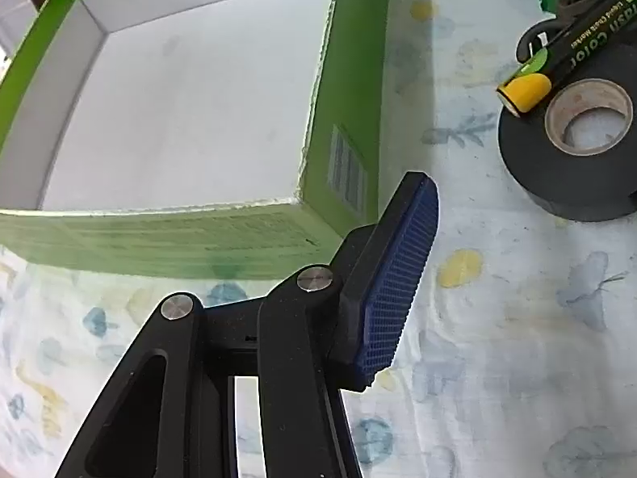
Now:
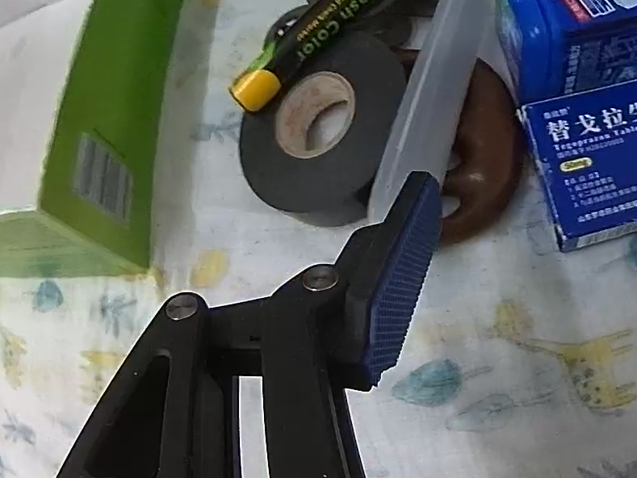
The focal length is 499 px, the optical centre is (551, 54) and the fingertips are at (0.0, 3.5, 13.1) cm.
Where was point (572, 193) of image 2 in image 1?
out of view
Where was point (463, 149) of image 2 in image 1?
out of view
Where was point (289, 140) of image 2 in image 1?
[558, 141]
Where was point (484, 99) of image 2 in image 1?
out of view
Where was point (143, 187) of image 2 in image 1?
[372, 190]
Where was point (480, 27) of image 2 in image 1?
out of view
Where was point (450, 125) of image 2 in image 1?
out of view
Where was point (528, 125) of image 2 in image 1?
out of view
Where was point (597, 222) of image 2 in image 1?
out of view
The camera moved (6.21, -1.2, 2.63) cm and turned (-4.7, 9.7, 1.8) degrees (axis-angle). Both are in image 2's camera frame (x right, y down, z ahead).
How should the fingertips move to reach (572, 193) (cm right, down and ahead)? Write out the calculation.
In image 1: out of view, so can't triangulate
Estimated depth ≈ 14.8 cm
Right of the camera = (x − centre x) × depth / focal length = (572 − 551) × 14.8 / 499 = 0.6 cm
Down from the camera = (y − centre y) × depth / focal length = (193 − 54) × 14.8 / 499 = 4.1 cm
From the fingertips = (right, down, depth) − fingertips = (0.6, 4.1, 14.8) − (0.0, 3.5, 13.1) = (0.6, 0.6, 1.7) cm
Between the fingers? maybe
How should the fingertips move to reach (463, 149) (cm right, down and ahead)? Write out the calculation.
In image 1: out of view, so can't triangulate
Estimated depth ≈ 16.1 cm
Right of the camera = (x − centre x) × depth / focal length = (463 − 551) × 16.1 / 499 = -2.8 cm
Down from the camera = (y − centre y) × depth / focal length = (149 − 54) × 16.1 / 499 = 3.1 cm
From the fingertips = (right, down, depth) − fingertips = (-2.8, 3.1, 16.1) − (0.0, 3.5, 13.1) = (-2.8, -0.4, 3.0) cm
Between the fingers? no
